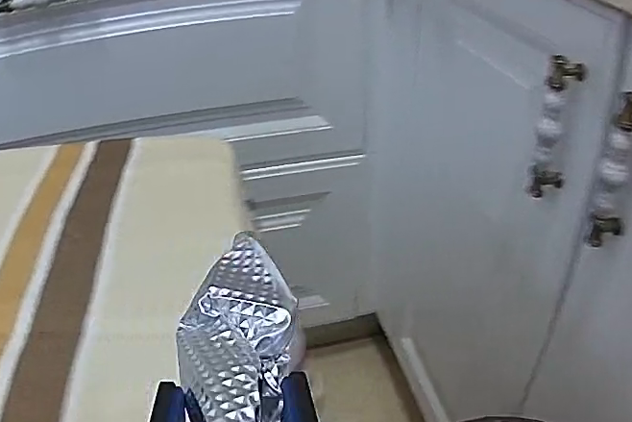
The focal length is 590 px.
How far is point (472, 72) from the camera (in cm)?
53.6
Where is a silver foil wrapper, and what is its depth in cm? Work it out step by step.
Location: (240, 338)
Edges: (179, 376), (281, 387)
Apparent size = √((281 - 179)² + (387 - 376)²) = 103 px
True size ≈ 2.2 cm
Depth = focal length × true size / apparent size = 590 × 2.2 / 103 = 12.6 cm
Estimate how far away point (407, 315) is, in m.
0.842
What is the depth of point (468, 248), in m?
0.615
